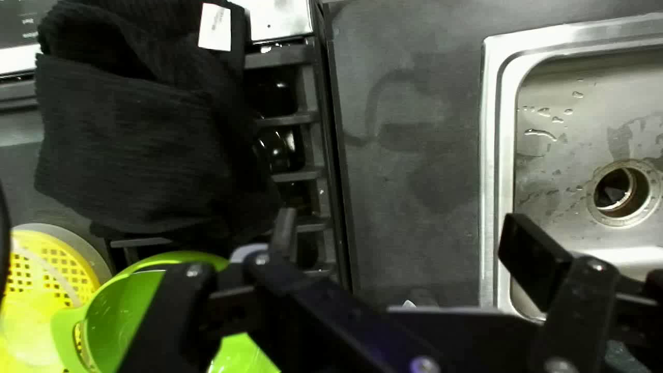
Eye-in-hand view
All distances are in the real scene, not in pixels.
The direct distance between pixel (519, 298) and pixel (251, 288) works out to 21.9 in.
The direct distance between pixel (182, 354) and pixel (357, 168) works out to 17.1 in.
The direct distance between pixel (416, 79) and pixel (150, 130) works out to 12.1 in.
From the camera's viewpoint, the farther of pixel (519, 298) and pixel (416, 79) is pixel (519, 298).
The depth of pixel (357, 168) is 19.9 in.
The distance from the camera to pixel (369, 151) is 19.6 in.
